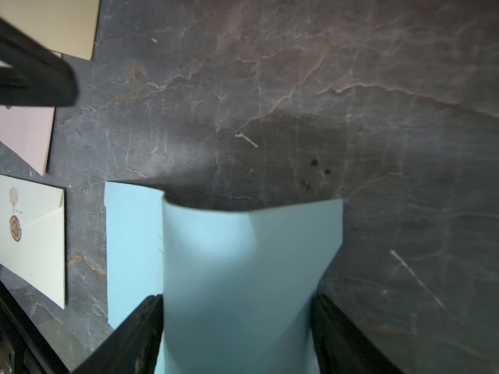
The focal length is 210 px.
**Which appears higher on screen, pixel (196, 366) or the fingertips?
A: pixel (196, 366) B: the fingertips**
B

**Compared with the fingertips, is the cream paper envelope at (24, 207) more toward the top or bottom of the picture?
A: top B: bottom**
A

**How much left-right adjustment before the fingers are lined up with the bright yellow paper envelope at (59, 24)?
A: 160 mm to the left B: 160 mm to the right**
A

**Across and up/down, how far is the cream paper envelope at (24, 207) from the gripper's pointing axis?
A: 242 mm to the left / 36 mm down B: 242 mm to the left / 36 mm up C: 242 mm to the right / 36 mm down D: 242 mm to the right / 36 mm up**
A

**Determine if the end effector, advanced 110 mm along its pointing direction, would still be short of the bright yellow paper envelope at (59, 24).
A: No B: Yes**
B

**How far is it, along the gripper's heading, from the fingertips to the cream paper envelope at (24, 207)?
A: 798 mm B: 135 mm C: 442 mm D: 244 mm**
B

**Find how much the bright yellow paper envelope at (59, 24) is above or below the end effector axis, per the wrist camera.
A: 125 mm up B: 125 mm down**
A

